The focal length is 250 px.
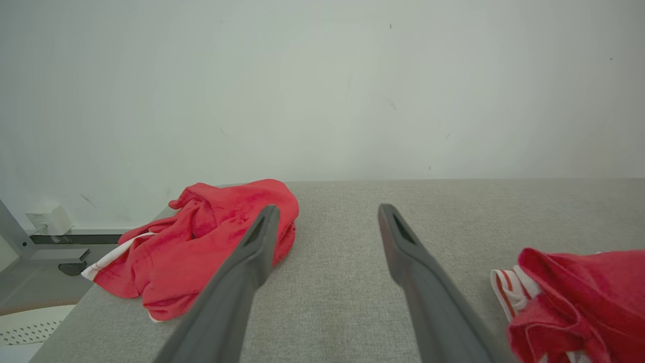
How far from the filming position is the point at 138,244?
0.261m

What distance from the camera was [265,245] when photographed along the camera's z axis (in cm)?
8.5

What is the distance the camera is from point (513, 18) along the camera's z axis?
52.6 centimetres

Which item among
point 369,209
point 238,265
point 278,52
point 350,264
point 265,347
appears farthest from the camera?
point 278,52

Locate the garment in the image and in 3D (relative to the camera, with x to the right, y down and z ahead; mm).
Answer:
(580, 297), at (154, 74, 141)

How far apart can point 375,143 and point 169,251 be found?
536mm

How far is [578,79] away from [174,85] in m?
0.980

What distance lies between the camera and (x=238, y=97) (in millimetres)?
596

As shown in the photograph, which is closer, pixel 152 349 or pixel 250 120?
pixel 152 349

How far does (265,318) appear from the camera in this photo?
0.199 metres

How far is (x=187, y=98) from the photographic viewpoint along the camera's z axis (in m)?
0.596

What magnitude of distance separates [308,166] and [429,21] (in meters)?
0.435

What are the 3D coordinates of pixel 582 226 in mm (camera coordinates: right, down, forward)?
(307, 62, 283)

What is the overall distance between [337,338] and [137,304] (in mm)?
188

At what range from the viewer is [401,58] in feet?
1.840

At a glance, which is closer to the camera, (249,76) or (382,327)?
(382,327)

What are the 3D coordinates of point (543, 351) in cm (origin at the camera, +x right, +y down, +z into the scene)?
(13.0, 10.4, 13.9)

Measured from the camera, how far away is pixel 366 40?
0.543 metres
